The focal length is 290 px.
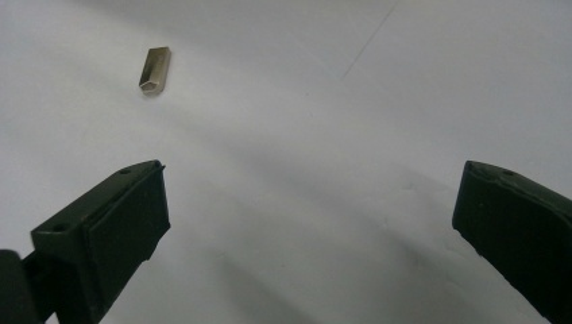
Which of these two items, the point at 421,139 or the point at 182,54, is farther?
the point at 182,54

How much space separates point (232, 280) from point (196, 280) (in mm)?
14

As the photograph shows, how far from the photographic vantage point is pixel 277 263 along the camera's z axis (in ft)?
0.357

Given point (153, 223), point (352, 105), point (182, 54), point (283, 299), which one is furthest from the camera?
point (182, 54)

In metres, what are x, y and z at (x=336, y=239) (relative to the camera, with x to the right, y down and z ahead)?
(0.020, 0.030, 0.112)

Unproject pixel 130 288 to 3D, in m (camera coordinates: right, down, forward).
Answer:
(-0.057, 0.047, 0.108)

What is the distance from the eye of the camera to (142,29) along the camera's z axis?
0.199m

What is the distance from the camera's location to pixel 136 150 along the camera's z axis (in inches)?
5.60

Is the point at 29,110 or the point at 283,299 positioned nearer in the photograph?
the point at 283,299

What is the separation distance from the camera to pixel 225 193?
4.96 inches

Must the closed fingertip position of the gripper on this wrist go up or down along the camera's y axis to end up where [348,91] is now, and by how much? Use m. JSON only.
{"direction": "up", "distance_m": 0.043}

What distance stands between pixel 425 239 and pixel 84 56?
0.220 meters

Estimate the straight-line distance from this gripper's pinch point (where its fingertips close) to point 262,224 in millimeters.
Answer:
26

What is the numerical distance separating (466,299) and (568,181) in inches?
2.65

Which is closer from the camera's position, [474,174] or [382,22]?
[474,174]

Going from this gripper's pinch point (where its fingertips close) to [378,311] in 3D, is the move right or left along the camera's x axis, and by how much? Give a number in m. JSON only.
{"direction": "right", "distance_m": 0.022}

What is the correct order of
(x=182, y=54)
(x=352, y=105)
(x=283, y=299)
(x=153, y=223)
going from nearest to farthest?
(x=153, y=223), (x=283, y=299), (x=352, y=105), (x=182, y=54)

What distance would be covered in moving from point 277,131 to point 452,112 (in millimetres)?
85

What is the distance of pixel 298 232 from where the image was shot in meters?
0.114

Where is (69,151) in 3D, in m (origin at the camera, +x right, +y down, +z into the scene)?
(-0.107, -0.005, 0.145)

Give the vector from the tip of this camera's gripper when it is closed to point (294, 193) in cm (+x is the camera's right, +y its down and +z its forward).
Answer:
(-0.5, 0.7, 1.1)

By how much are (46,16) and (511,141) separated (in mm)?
307

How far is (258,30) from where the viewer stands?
0.615 ft

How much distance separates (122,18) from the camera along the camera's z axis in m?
0.208

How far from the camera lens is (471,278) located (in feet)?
0.330

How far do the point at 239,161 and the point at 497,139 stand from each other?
0.116 metres

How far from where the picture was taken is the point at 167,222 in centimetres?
8.6
